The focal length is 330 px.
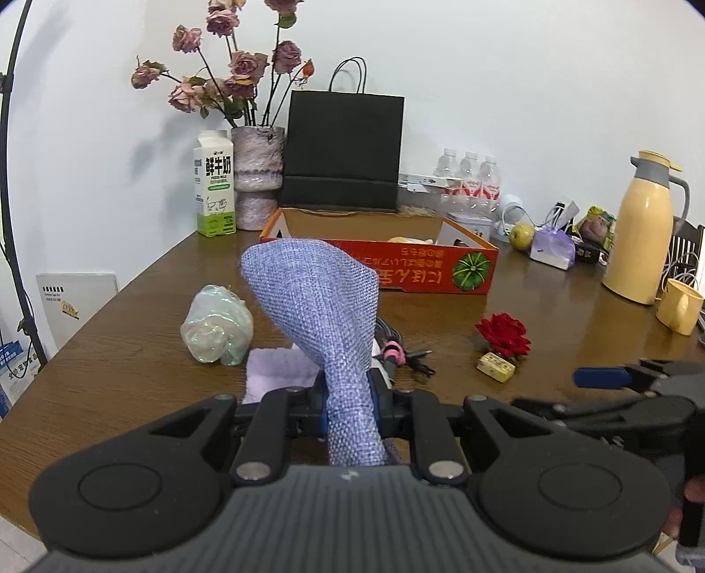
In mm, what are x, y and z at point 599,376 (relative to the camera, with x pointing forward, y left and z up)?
(213, -210, -70)

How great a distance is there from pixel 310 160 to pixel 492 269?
0.458 metres

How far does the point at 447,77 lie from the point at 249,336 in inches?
32.47

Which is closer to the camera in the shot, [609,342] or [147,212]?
[609,342]

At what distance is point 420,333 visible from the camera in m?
0.353

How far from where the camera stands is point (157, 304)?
368 millimetres

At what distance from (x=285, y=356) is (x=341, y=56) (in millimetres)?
786

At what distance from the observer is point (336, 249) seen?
19.0 centimetres

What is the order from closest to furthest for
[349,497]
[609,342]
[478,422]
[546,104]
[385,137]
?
1. [349,497]
2. [478,422]
3. [609,342]
4. [385,137]
5. [546,104]

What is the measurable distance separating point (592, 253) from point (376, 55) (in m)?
0.778

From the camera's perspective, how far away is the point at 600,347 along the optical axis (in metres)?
0.336

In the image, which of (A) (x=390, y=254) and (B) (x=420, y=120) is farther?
(B) (x=420, y=120)

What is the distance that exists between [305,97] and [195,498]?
2.459 feet

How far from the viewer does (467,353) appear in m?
0.318

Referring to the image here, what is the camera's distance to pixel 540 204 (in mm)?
866

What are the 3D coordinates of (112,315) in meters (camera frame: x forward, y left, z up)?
(0.332, 0.298, -0.027)

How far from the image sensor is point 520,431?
0.078 metres

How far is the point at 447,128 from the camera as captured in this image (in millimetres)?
768

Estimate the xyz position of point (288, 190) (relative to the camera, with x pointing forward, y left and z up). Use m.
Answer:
(0.704, 0.139, 0.232)

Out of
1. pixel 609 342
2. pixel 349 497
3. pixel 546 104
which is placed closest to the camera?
pixel 349 497

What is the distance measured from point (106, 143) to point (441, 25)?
995 millimetres

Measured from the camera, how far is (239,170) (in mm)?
659

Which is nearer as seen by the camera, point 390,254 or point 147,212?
point 390,254
